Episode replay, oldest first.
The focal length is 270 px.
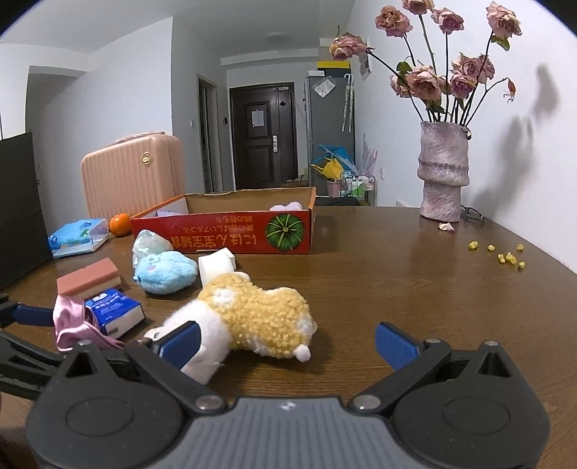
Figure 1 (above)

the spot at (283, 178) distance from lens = 4837 mm
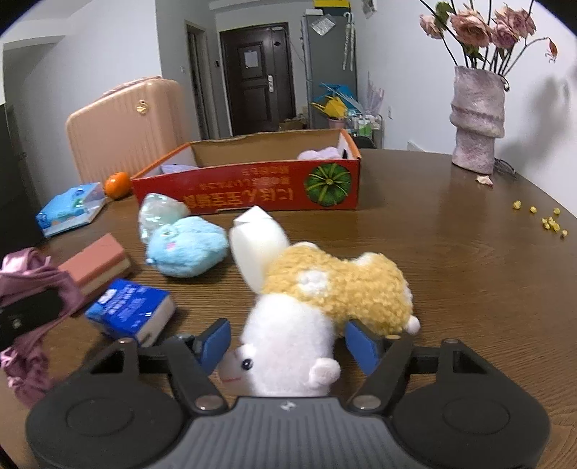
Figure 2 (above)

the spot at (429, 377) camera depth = 141 mm
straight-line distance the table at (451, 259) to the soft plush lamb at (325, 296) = 196 mm
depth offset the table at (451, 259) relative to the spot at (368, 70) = -1653 mm
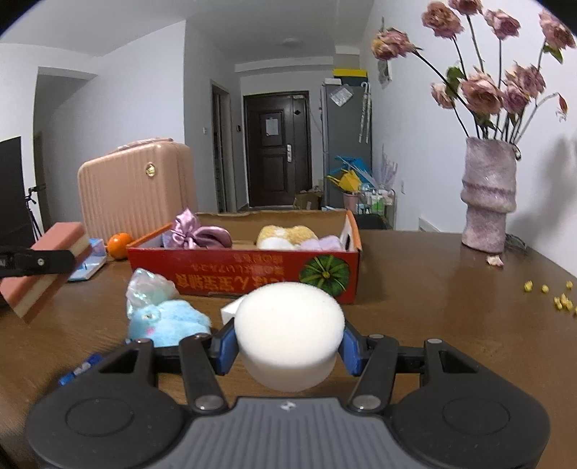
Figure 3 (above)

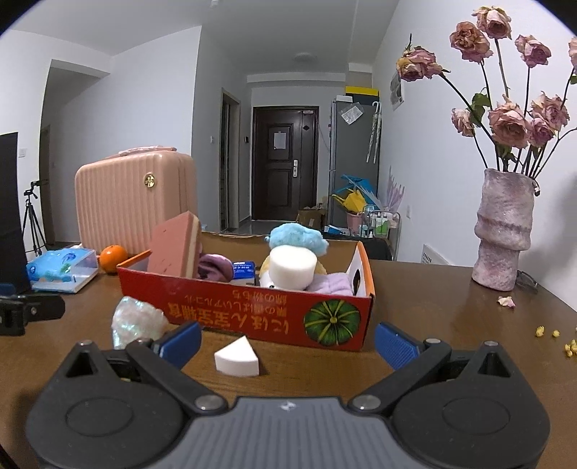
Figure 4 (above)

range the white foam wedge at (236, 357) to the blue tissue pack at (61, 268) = 384 mm
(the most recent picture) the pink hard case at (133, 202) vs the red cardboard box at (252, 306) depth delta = 203 mm
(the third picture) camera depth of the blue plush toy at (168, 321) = 234 mm
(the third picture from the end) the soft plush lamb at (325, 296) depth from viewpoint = 130 mm
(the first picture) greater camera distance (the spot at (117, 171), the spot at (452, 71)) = The spot at (117, 171)
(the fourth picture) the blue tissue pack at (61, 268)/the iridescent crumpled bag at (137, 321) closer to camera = The iridescent crumpled bag
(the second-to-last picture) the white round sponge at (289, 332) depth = 114 mm
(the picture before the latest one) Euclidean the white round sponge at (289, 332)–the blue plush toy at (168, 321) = 169 mm
